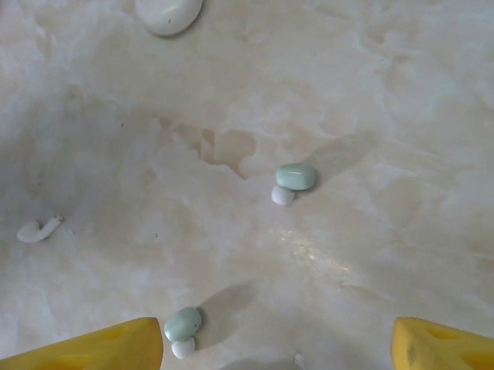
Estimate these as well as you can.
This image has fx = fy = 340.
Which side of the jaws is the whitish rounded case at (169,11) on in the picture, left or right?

left

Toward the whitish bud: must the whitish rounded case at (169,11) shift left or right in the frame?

left

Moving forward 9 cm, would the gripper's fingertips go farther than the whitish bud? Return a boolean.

false

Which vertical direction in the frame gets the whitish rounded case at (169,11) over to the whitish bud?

down

